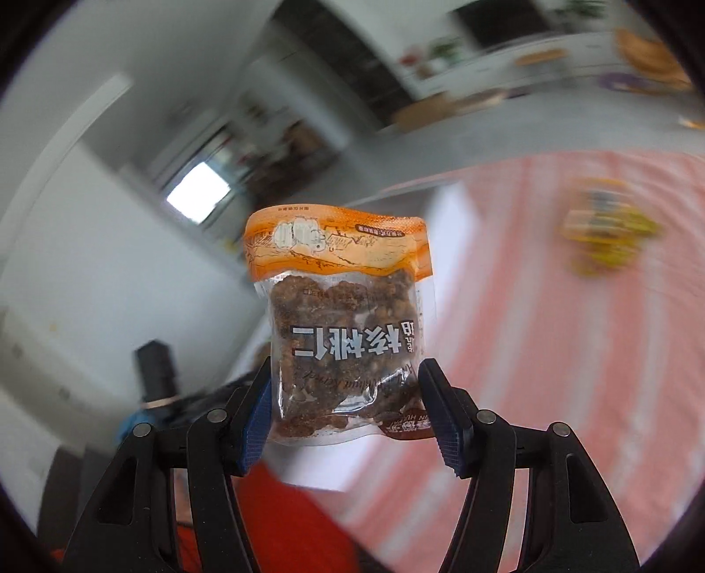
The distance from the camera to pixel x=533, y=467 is 5.7 cm.
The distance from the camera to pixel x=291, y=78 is 317.9 cm.
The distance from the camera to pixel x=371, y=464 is 29.0 cm.
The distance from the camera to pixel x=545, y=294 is 26.8 cm.
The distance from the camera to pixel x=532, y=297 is 27.9 cm.
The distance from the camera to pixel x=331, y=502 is 28.4 cm.
